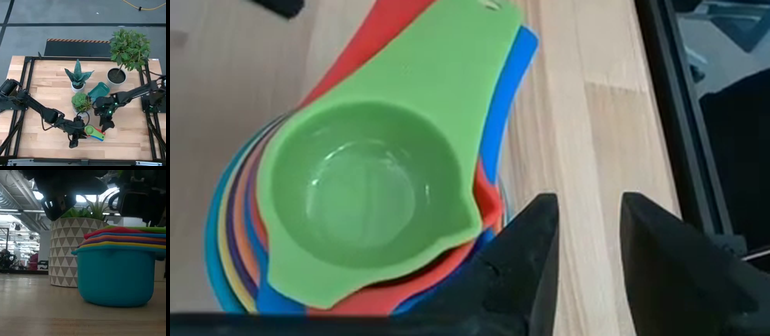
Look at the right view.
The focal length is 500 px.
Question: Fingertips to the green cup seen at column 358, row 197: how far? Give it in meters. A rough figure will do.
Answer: Something like 0.07 meters.

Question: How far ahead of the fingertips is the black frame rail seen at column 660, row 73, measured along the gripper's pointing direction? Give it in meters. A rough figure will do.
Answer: 0.21 meters along the approach axis.

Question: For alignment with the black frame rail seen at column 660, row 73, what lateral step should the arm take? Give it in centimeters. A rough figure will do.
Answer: 7 centimeters to the right, more or less.

